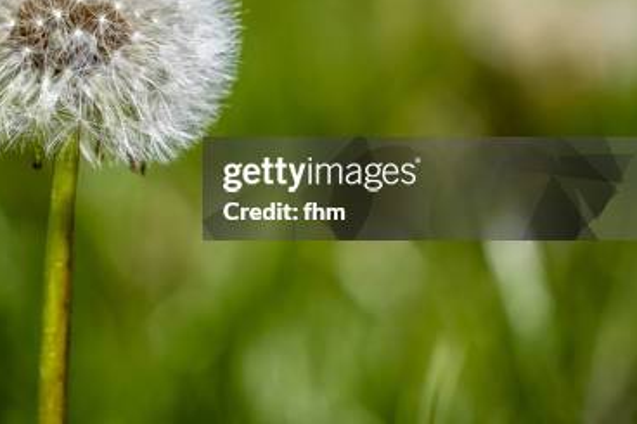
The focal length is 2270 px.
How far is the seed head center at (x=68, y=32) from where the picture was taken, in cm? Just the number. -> 35.3
